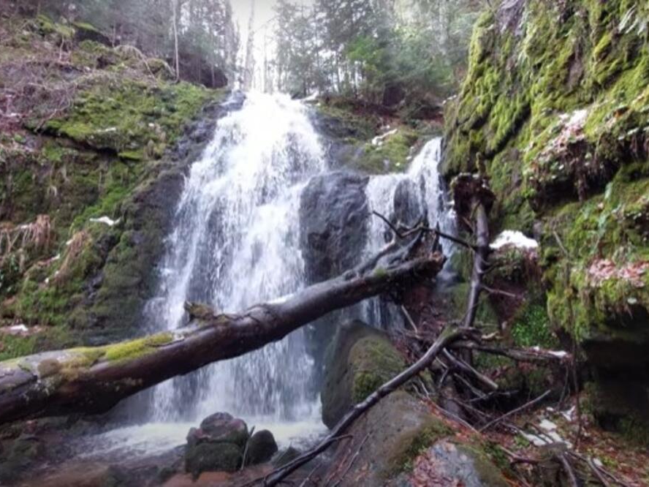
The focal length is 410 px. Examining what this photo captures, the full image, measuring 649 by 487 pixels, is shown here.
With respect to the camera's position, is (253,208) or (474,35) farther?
(253,208)

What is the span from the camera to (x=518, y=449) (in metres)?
3.38

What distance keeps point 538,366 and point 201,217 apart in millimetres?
7039

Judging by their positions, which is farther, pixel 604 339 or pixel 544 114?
pixel 544 114

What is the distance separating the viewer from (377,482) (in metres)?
2.43

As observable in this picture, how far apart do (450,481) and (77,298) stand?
24.5 feet

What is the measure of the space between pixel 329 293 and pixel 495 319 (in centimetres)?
214

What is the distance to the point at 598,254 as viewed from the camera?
3538mm

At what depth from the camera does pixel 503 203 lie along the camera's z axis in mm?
5943

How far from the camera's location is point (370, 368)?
443 cm

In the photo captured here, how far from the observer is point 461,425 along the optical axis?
3127 millimetres

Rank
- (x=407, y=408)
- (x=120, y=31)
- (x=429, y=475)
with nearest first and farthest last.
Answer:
(x=429, y=475), (x=407, y=408), (x=120, y=31)

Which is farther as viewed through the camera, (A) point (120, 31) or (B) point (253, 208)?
(A) point (120, 31)

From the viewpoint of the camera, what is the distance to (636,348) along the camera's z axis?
10.7ft

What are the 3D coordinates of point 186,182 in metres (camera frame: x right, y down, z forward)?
(-3.35, -1.48, 9.92)

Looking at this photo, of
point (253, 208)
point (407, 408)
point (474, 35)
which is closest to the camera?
point (407, 408)

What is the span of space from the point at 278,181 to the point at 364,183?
2506mm

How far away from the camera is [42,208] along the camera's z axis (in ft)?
28.7

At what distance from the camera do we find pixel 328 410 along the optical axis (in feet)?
17.5

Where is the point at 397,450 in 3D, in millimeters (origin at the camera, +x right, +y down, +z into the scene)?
(448, 1267, 2555)

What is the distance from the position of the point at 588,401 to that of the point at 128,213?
8.53 metres

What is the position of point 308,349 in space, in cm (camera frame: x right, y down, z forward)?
(-30, 191, 748)

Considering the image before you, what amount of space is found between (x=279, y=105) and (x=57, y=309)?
10380 mm
